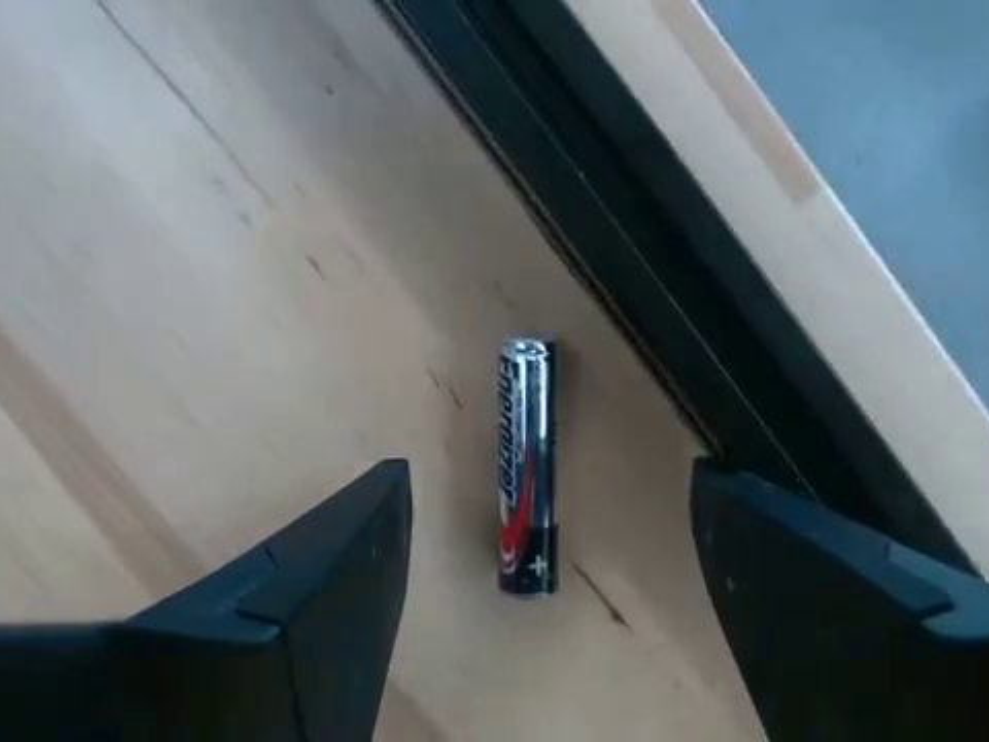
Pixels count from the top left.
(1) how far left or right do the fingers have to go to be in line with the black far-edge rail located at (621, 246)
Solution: 0.9 cm to the right.
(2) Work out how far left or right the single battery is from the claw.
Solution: 0.6 cm to the left.
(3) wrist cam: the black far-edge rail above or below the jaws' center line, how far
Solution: 3.7 cm up.
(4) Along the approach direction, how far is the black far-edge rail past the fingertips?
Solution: 1.0 cm.
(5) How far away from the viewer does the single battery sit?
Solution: 11.1 cm.
